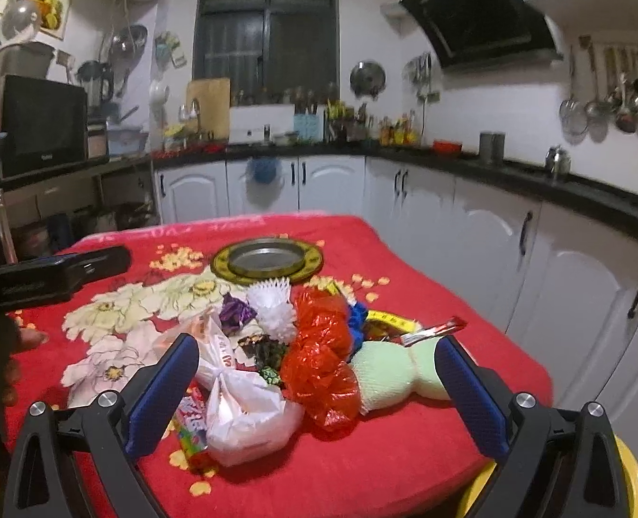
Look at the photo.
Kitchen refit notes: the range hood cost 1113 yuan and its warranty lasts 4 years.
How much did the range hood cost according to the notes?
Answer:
The notes say the range hood cost 1113 yuan.
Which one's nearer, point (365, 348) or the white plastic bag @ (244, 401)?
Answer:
Closer: the white plastic bag @ (244, 401)
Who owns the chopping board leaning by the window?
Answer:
I can't tell who owns it from the photo.
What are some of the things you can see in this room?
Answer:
Table, plastic bags, round tray, cabinets, range hood, hanging utensils
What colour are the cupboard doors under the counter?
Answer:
White
